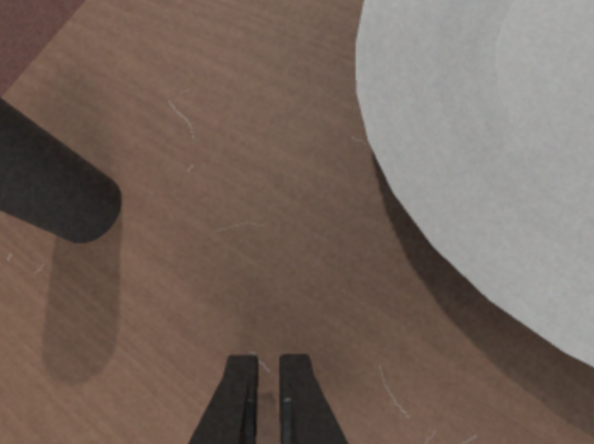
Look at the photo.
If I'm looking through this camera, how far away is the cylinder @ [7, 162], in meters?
0.135 meters, roughly.
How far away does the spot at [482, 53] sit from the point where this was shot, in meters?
Around 0.174 meters.
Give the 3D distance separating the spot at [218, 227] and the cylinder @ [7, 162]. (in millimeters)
I get 79 millimeters.
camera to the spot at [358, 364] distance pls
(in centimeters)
Maybe 14.5 centimeters.
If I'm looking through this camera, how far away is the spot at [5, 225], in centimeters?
Roughly 20.2 centimeters.
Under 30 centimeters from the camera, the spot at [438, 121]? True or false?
true
